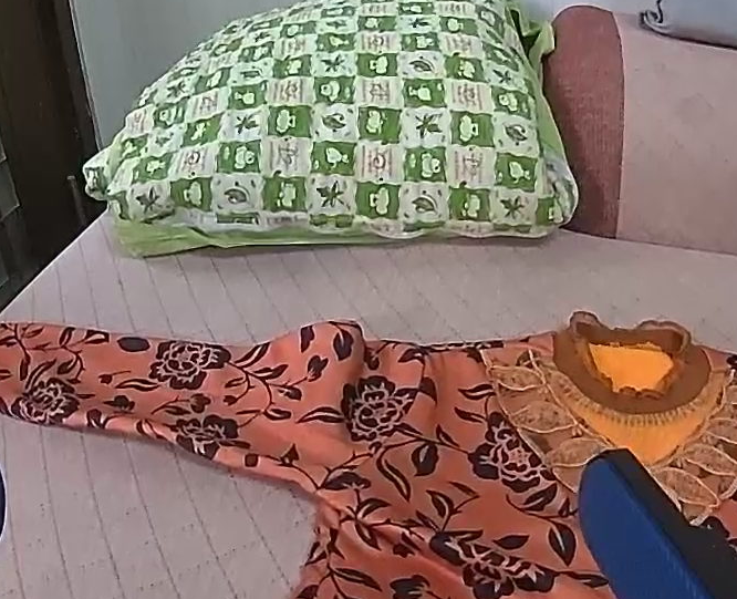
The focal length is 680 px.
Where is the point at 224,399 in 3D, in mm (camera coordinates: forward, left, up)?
(554, 119, -84)

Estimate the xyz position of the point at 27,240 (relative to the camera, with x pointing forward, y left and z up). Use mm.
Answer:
(1111, 612, 101)

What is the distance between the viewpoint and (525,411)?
0.533 metres

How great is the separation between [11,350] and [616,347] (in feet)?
1.865

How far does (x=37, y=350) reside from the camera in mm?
592

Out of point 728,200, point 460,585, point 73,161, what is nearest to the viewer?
point 460,585

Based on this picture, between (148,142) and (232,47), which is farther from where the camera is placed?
(232,47)

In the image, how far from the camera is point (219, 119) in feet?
2.258

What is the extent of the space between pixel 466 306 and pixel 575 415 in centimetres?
17.7

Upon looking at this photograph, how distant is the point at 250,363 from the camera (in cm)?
58.5

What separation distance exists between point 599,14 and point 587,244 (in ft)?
1.221

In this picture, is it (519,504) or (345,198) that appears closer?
(519,504)

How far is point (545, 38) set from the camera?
0.862 meters

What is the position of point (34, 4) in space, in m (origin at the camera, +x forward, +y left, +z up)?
(1.006, 0.576, 0.516)

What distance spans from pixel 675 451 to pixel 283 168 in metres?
0.453

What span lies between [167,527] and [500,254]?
1.531ft

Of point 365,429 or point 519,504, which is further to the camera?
point 365,429

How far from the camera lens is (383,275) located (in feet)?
2.331

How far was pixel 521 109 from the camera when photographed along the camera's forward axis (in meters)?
0.697

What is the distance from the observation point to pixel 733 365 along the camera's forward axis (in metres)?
0.564

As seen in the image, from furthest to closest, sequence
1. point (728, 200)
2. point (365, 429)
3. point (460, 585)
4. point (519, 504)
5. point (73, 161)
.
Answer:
point (73, 161) > point (728, 200) > point (365, 429) > point (519, 504) > point (460, 585)

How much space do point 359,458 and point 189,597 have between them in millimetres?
154

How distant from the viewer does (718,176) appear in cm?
74.0
